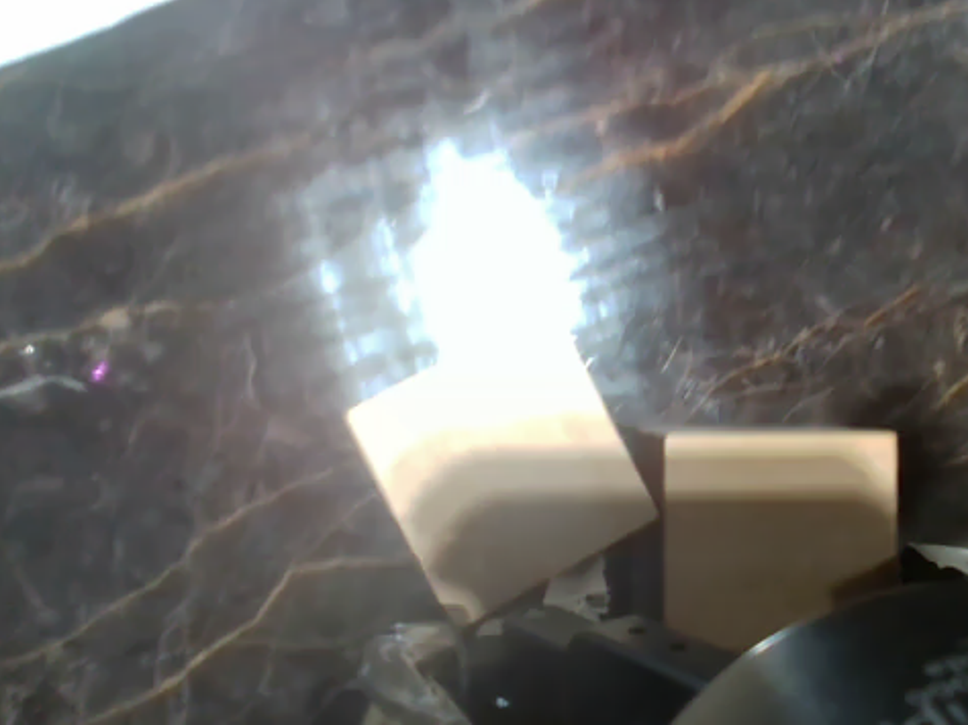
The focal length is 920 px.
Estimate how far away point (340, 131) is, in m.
0.23
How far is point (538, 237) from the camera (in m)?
0.24
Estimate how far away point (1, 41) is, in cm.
22.5
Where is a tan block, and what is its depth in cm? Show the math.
Pixel: (779, 497)
Endpoints: (666, 540), (895, 540)
Size in pixels = 895 - 666 = 229 px
Physical size ≈ 4.9 cm
Depth = focal length · physical size / size in pixels = 920 · 4.9 / 229 = 19.7 cm
